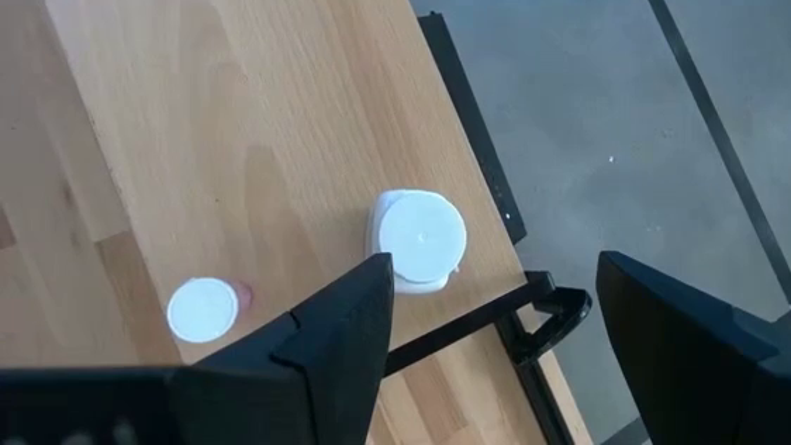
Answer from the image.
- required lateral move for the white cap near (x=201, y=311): left
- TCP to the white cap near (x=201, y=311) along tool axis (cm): 6
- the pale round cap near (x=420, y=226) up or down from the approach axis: down
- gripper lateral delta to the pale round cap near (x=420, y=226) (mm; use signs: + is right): -28
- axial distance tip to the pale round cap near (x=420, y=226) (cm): 9
